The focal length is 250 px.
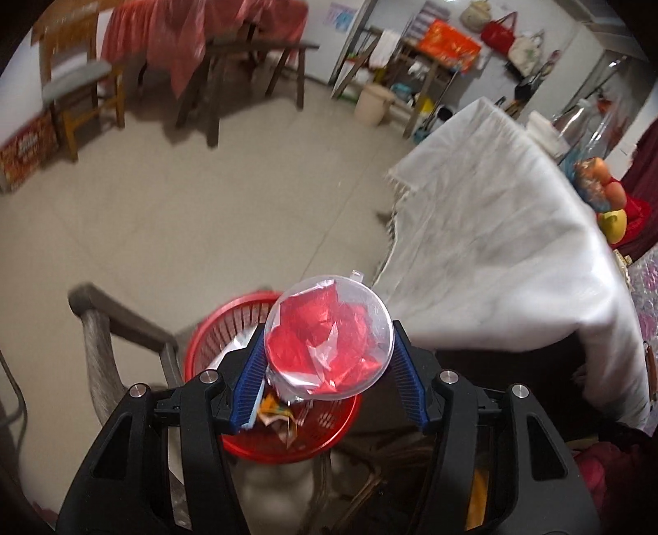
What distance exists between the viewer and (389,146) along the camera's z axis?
62.57 inches

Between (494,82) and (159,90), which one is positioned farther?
(494,82)

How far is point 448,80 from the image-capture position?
4.722 feet

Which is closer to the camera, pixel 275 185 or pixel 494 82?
pixel 275 185

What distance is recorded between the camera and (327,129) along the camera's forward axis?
1.43m

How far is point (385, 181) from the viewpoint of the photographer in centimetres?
131.4

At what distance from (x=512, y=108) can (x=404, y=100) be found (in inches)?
41.23

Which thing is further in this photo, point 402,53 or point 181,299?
point 402,53

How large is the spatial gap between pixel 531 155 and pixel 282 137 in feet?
4.14

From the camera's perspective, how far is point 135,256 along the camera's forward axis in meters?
0.65

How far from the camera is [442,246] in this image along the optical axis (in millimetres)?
361

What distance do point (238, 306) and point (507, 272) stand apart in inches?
11.19

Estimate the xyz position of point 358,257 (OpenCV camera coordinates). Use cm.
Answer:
(11.1, -3.7, 96.3)

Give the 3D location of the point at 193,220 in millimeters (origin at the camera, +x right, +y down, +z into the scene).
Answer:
(-481, -164, 798)

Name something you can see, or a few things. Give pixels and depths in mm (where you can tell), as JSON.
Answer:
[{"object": "clear plastic cup", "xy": [326, 345]}, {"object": "white cloth", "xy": [494, 247], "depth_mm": 224}, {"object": "red trash basket", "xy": [206, 342], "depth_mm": 261}, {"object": "fruit bowl", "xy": [597, 185]}]

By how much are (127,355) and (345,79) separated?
7.216 ft

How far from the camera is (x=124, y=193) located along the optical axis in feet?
2.42

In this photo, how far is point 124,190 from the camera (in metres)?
0.74
